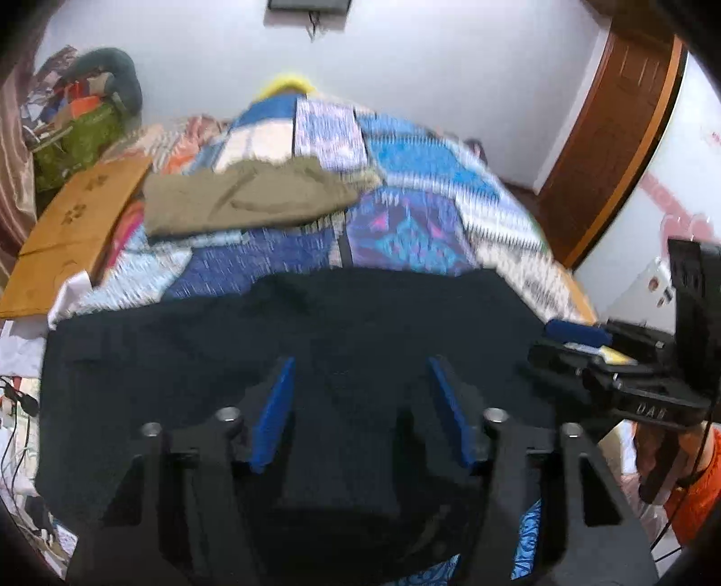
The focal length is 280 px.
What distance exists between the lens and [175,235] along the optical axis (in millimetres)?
318

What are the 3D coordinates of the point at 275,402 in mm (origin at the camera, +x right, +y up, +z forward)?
(-30, -39, 87)

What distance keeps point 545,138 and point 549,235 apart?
2.810 ft

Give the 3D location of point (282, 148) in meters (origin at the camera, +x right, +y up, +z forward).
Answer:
(-0.171, 0.308, 0.528)

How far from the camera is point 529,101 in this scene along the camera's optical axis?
1.39 meters

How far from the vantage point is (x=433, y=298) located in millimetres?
234

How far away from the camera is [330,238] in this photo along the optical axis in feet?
1.19

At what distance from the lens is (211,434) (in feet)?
0.21

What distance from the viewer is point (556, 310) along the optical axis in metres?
0.38

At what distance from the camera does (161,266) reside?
289mm

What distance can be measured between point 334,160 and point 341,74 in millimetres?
1097

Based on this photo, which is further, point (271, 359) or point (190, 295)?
point (190, 295)

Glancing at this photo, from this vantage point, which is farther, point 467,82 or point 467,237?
point 467,82

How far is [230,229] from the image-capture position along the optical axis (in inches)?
13.50

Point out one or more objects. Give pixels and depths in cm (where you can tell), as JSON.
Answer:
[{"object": "flat cardboard sheet", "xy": [77, 226]}, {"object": "patchwork quilt", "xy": [428, 217], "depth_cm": 39.5}, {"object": "green bag", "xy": [77, 140]}, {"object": "wooden door", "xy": [622, 113]}]

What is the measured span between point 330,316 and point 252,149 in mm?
491

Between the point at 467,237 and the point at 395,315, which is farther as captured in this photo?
the point at 467,237

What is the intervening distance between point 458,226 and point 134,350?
44.3cm
